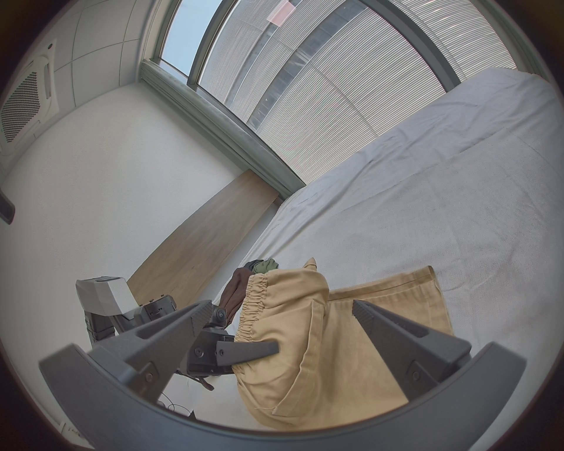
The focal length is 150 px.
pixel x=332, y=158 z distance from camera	43.2 in
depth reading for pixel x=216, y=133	47.6 in
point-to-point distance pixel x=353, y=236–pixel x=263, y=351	12.7 in
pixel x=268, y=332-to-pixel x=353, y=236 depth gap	9.0 in
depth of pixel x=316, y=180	43.2 in
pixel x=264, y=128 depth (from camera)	46.5 in
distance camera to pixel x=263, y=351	4.5 in
